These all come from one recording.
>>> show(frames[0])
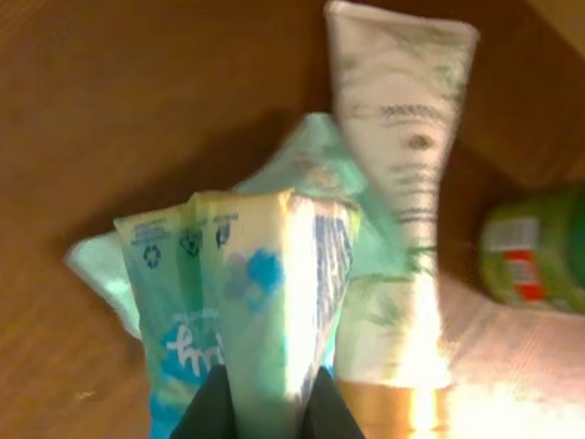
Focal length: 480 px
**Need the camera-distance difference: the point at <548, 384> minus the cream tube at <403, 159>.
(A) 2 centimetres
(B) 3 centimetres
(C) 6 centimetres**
(C) 6 centimetres

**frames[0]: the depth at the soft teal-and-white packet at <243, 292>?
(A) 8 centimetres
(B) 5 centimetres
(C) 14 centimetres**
(A) 8 centimetres

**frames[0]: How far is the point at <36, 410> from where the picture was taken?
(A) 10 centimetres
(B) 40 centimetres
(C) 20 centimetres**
(C) 20 centimetres

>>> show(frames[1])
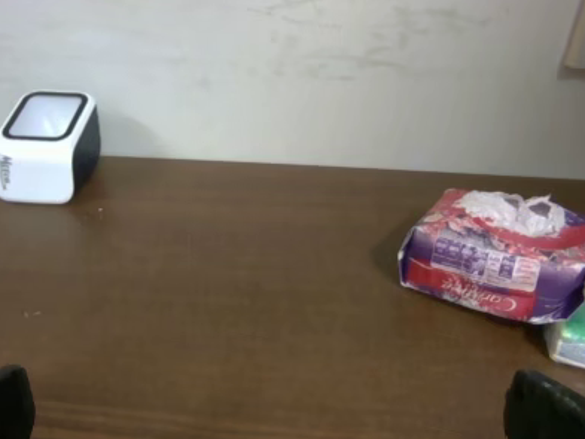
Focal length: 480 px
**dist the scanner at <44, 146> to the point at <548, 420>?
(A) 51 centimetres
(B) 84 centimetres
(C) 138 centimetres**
(A) 51 centimetres

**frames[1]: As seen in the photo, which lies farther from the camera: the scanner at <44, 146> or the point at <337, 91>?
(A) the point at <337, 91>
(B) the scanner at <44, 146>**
(A) the point at <337, 91>

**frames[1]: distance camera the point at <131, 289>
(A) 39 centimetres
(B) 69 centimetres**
(A) 39 centimetres

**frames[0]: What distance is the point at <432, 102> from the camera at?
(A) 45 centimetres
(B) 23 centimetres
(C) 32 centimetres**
(B) 23 centimetres

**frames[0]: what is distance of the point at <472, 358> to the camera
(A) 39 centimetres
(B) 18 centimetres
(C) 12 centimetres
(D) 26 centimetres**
(D) 26 centimetres

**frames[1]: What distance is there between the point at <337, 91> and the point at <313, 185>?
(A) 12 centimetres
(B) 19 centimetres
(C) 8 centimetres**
(A) 12 centimetres

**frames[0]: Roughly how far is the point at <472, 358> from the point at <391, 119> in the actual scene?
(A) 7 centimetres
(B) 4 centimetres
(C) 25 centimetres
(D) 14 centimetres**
(D) 14 centimetres

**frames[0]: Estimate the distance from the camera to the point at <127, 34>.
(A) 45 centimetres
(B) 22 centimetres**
(B) 22 centimetres

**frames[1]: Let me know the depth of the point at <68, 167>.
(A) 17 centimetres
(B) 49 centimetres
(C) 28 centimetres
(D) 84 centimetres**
(B) 49 centimetres

